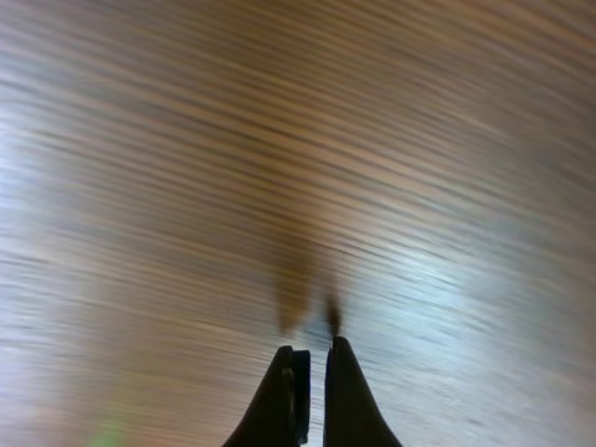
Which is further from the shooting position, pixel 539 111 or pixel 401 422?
pixel 401 422

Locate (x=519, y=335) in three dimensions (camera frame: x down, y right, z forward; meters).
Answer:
(0.028, 0.054, 0.098)

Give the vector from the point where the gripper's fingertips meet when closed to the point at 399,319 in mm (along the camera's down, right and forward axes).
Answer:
(-11, 24, 0)

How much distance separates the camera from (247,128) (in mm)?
70

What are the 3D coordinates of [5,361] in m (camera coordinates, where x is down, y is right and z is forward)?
(0.037, -0.079, 0.108)

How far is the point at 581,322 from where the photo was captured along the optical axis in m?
0.095

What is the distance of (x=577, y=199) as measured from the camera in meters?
0.076

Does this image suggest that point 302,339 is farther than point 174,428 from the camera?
No

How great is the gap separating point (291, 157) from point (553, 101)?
0.045 meters

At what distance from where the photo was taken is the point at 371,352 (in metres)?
0.102

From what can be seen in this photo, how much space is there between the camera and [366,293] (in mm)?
91

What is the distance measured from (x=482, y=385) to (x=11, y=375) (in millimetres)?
130

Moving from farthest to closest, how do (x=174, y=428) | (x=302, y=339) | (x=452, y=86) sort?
1. (x=174, y=428)
2. (x=302, y=339)
3. (x=452, y=86)

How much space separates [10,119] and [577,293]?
4.72 inches

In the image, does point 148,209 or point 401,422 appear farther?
point 401,422

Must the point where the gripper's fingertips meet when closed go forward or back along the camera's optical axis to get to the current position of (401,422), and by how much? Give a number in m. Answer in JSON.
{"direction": "forward", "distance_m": 0.025}

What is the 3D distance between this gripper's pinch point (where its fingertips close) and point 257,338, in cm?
1.2

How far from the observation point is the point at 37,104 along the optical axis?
0.225 feet

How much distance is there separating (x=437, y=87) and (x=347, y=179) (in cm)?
2.2

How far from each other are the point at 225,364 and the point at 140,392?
0.029 m

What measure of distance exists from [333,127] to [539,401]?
4.00 inches

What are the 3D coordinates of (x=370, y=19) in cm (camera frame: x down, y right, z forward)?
(-3.1, 1.1, 6.0)

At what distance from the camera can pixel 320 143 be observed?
7.1 cm

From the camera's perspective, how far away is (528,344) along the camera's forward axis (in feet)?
0.327

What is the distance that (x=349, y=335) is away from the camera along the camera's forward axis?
0.099m

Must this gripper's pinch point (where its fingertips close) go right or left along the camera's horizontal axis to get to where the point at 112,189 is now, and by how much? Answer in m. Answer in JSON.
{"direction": "left", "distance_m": 0.036}

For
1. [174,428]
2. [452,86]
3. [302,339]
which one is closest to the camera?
[452,86]
